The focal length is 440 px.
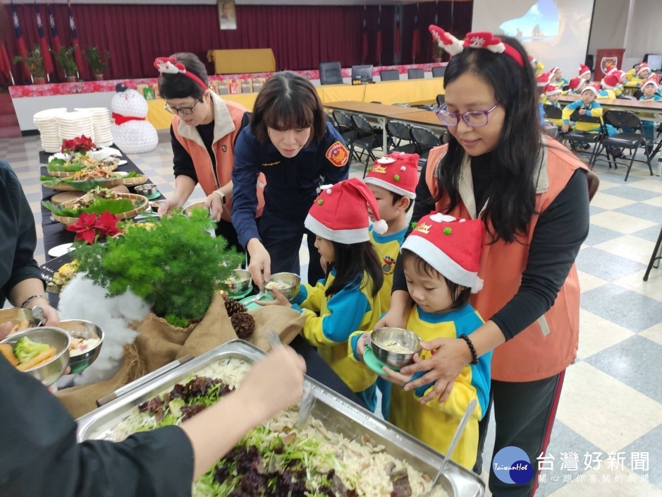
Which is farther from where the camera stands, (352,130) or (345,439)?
(352,130)

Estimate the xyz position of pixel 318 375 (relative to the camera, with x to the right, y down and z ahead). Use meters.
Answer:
(-0.03, 0.32, 1.09)

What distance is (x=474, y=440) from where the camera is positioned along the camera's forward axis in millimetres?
1097

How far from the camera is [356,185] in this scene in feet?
4.61

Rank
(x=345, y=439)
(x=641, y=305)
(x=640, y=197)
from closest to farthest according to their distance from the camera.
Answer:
(x=345, y=439), (x=641, y=305), (x=640, y=197)

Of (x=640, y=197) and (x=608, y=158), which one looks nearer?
(x=640, y=197)

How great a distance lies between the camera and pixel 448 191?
1137 millimetres

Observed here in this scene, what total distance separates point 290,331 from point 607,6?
15.6 meters

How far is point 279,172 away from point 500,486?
1385mm

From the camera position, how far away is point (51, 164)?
9.45 feet

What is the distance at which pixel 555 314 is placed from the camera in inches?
43.1

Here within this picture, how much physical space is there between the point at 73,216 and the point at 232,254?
1.34 meters

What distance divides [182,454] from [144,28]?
12.6 metres

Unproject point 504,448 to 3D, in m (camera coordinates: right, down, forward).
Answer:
(0.50, 0.57, 1.26)

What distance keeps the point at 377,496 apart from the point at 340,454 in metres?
0.11

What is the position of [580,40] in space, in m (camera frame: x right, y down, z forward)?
(6.00, -5.01, 10.56)

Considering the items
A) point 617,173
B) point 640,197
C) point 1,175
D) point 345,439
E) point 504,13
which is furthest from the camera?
point 504,13

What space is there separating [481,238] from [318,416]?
0.55 m

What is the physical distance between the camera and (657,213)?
13.7 feet

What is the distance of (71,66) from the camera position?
30.6ft

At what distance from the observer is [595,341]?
2.38 meters

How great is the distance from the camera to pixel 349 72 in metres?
12.4

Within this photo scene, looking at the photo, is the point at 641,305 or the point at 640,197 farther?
the point at 640,197
